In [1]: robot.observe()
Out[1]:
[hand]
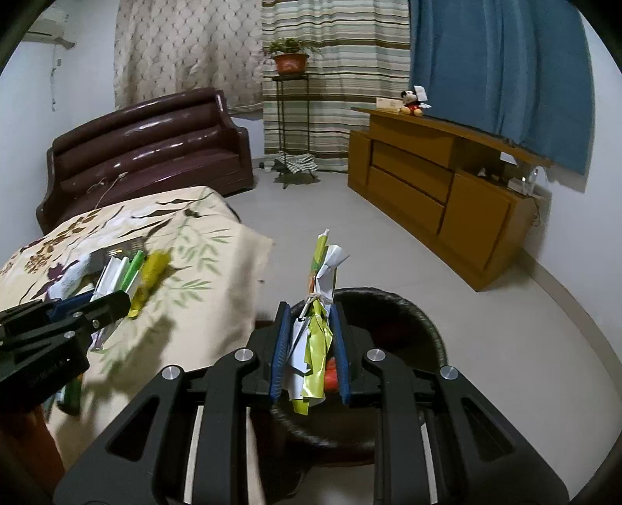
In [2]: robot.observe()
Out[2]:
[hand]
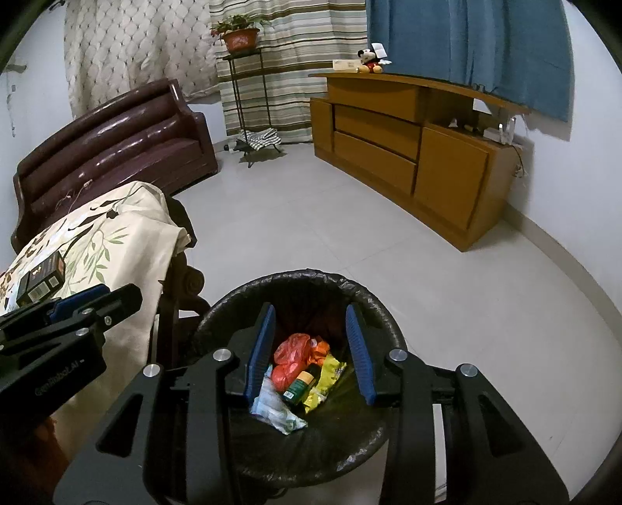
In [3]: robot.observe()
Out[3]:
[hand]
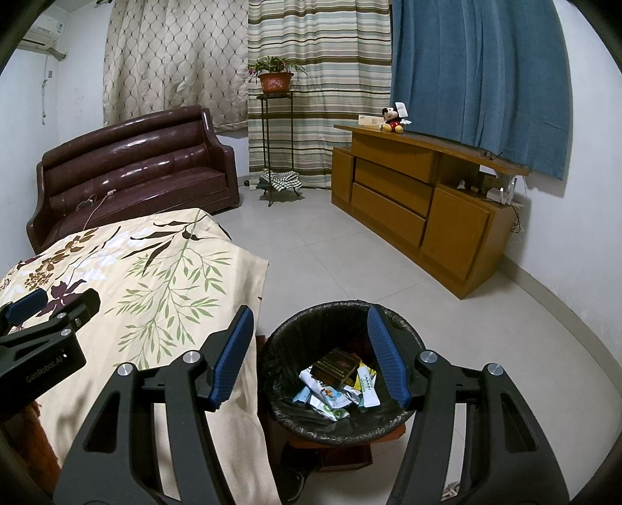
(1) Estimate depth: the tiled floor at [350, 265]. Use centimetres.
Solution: About 134.2 cm from the camera.
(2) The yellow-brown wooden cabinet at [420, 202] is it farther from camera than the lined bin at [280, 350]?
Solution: Yes.
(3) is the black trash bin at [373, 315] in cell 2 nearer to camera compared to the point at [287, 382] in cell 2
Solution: Yes.
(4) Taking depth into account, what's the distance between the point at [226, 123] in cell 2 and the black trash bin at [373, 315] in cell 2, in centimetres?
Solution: My estimate is 241.9 cm.
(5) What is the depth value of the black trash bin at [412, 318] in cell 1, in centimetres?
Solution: Roughly 32.1 cm from the viewpoint.
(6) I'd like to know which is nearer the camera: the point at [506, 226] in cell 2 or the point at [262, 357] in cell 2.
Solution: Going with the point at [262, 357] in cell 2.
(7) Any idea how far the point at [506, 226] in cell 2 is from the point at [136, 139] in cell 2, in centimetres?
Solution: It comes to 285.2 cm.
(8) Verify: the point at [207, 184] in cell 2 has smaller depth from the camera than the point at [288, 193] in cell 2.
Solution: No.
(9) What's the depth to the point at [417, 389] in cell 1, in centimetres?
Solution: Depth: 6.3 cm.
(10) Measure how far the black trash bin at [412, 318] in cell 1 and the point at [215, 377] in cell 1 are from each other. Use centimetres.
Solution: About 31.9 cm, straight-line.
